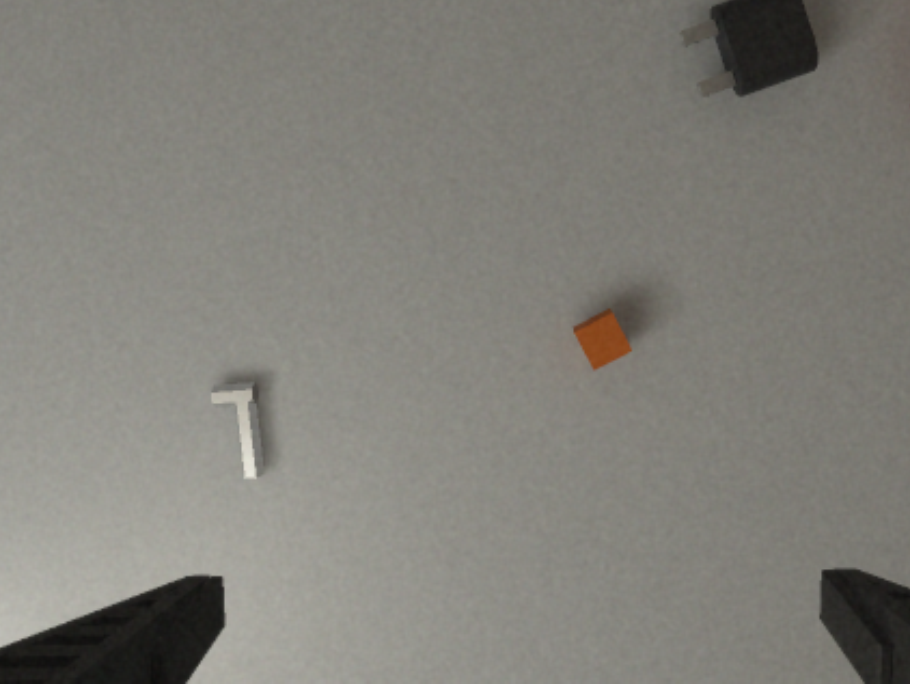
Question: i need the depth for the cube located at [602, 339]
Give it in centimeters.
Answer: 39.1

Question: The hex key located at [246, 423], left or right of the fingertips, and how much? Give it in centimeters.
Answer: 11.9 to the left

Question: distance left right from fingers to the charger located at [757, 39]? Give it in centimeters.
Answer: 9.4 to the right

Question: Needed: the hand-frame displacement taking the fingertips to the spot at [727, 165]. Give it in centimeters.
Answer: 8.8 to the right, 7.9 up and 25.1 forward

Question: In this image, is the spot at [352, 404] less than 10 centimeters from the tips of the fingers? True or false?
Answer: False

Question: Tell me the horizontal and vertical moves to align the end effector with the cube located at [602, 339]. Give it in centimeters.
Answer: 3.3 to the right and 0.7 up

Question: Going 55 centimeters along the direction the fingers point: short of the charger located at [757, 39] still? True or false?
Answer: False

